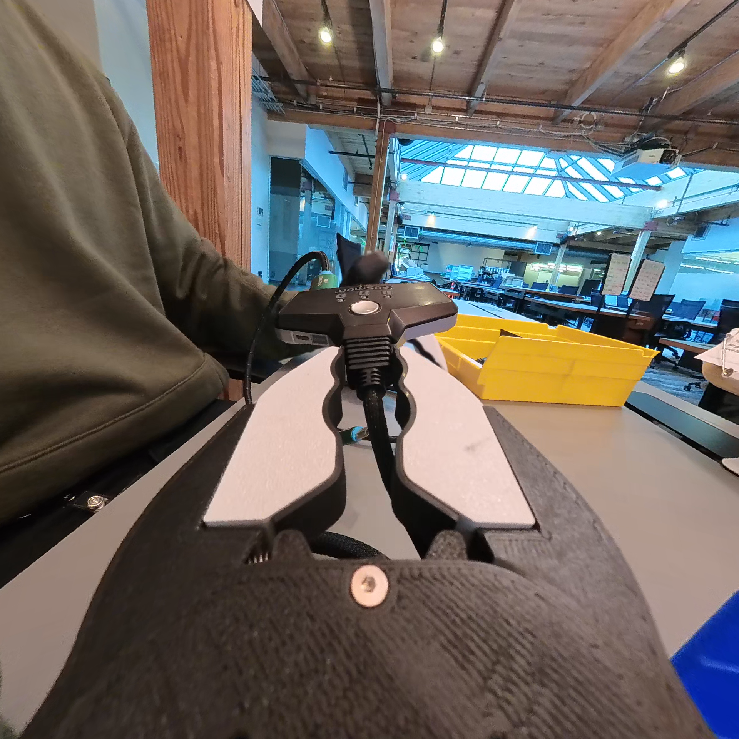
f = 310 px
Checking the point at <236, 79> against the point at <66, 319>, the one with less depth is the point at <66, 319>.
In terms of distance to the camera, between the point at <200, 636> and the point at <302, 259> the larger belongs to the point at <302, 259>.
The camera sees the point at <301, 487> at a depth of 7.0 cm.
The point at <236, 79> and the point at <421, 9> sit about 387.8 cm from each other.
